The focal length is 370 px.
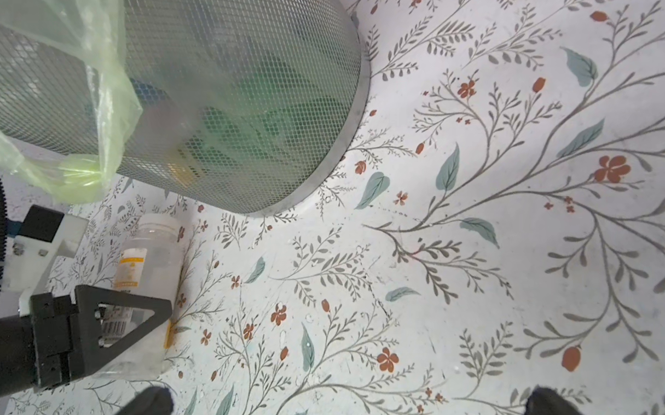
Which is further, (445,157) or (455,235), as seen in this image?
(445,157)

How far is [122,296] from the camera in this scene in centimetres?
32.8

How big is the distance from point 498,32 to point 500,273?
6.44 inches

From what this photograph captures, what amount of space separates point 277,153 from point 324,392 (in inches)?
6.43

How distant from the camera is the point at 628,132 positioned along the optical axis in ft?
0.616

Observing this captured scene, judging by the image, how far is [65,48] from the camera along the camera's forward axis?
0.162 m

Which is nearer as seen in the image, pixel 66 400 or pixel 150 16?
pixel 150 16

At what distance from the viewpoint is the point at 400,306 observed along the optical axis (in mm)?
238

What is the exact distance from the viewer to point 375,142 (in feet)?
0.977

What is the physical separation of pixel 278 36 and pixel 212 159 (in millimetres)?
91

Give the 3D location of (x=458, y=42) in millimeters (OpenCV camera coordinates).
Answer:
(98, -119, 276)

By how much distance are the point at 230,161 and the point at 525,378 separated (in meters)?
0.223

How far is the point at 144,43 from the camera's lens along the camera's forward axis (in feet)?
0.636

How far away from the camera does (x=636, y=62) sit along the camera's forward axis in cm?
19.6

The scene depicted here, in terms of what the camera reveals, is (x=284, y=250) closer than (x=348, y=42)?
No

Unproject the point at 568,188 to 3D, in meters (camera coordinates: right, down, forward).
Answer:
(0.131, -0.010, 0.197)

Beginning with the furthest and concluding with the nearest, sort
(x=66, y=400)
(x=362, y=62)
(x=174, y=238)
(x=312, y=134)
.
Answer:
(x=66, y=400) > (x=174, y=238) > (x=362, y=62) > (x=312, y=134)

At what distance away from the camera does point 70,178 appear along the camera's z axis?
0.200 meters

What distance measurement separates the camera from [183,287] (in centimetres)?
39.9

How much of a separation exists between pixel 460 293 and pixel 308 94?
0.547 ft

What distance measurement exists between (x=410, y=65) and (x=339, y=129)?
7.7 centimetres

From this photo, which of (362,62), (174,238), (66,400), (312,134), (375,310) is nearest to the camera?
(375,310)

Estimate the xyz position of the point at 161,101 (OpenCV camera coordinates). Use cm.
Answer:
(-9.8, -5.8, 21.7)
